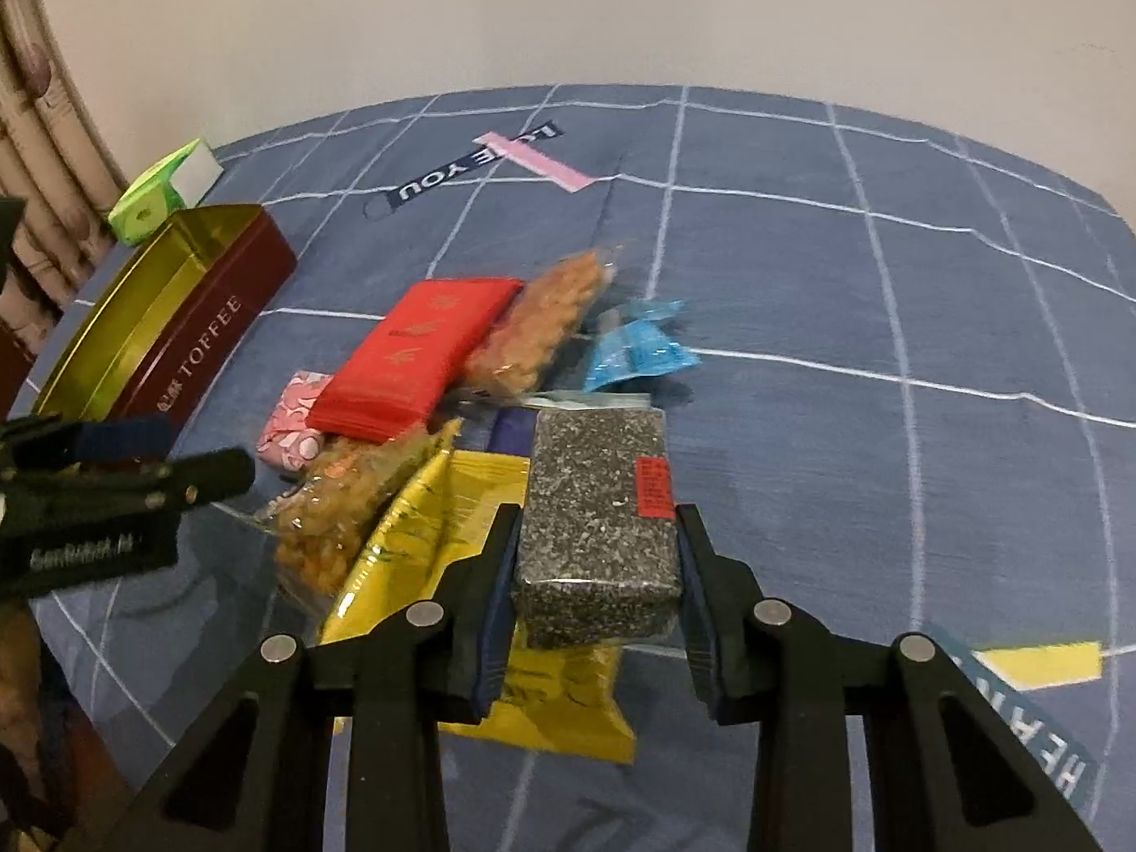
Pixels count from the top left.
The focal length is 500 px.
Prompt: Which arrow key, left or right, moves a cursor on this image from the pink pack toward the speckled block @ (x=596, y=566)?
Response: right

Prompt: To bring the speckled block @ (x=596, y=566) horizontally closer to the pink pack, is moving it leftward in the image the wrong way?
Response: no

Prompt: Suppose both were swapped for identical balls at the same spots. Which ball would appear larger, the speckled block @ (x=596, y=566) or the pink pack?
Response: the speckled block

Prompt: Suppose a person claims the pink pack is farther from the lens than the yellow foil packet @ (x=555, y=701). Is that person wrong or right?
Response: right

